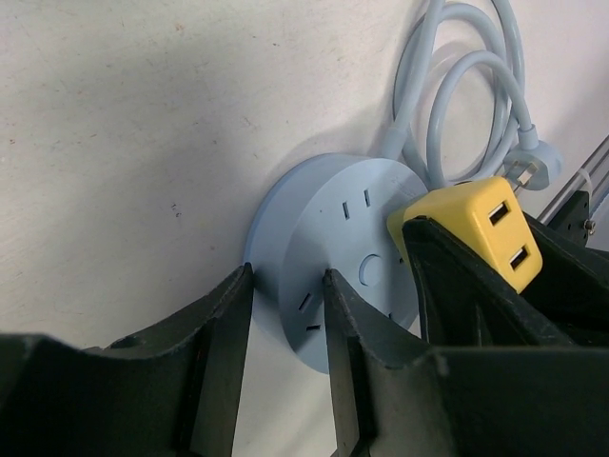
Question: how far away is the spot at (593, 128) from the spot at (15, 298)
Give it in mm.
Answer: Just about 489 millimeters.

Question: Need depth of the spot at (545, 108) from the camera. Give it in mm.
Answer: I'd say 307 millimeters.

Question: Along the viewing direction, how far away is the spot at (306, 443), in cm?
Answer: 20.9 centimeters.

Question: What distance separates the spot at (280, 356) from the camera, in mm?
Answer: The spot at (280, 356) sits about 184 millimeters away.

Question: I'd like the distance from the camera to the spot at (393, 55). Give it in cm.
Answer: Its depth is about 19.0 centimeters.

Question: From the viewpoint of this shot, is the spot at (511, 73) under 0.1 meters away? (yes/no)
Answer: no

